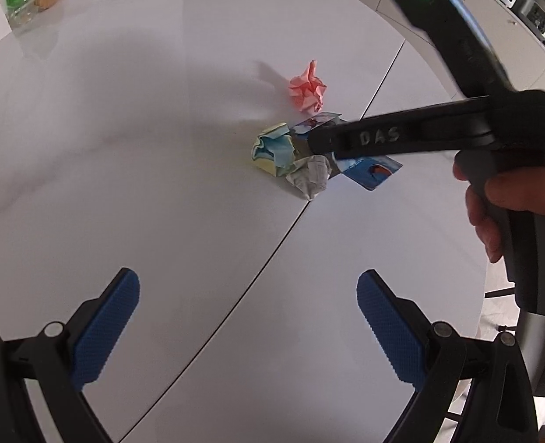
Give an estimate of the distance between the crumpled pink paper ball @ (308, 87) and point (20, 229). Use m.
~0.317 m
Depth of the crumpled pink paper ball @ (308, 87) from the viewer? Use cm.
~25.1 cm
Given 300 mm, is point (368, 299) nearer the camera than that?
yes
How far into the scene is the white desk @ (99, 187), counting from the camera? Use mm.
~195 mm
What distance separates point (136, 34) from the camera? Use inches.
~10.7 in
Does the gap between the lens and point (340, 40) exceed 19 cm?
yes
